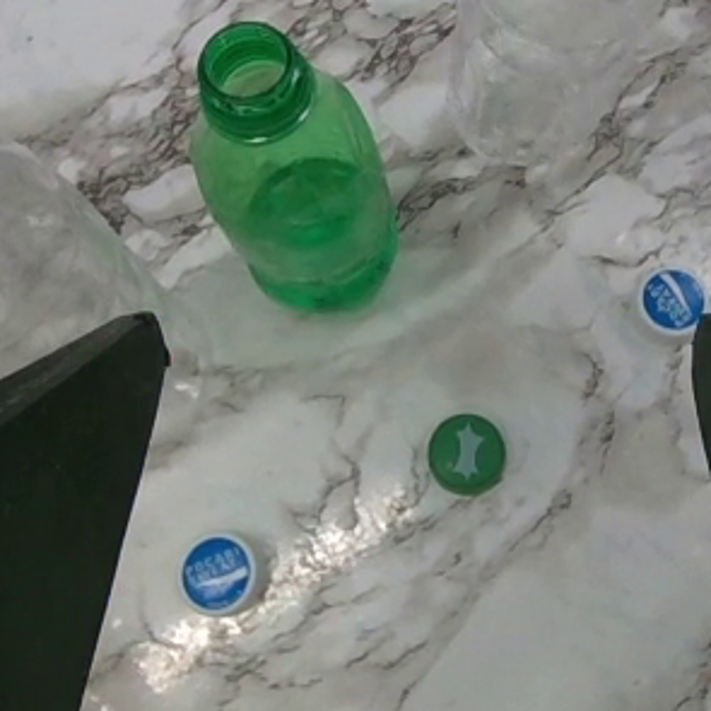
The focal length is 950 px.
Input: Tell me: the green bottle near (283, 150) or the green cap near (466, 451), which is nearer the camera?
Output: the green bottle
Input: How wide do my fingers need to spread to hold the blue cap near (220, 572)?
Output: about 27 mm
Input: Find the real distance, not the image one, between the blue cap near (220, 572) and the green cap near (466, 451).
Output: about 98 mm
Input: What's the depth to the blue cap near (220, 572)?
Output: about 337 mm
